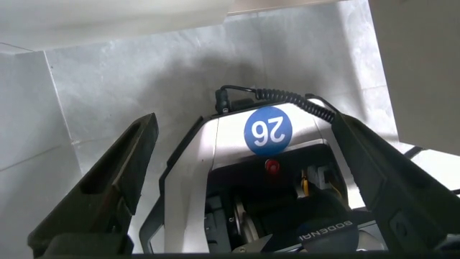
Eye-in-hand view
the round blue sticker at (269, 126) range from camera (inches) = 18
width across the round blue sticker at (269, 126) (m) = 0.10
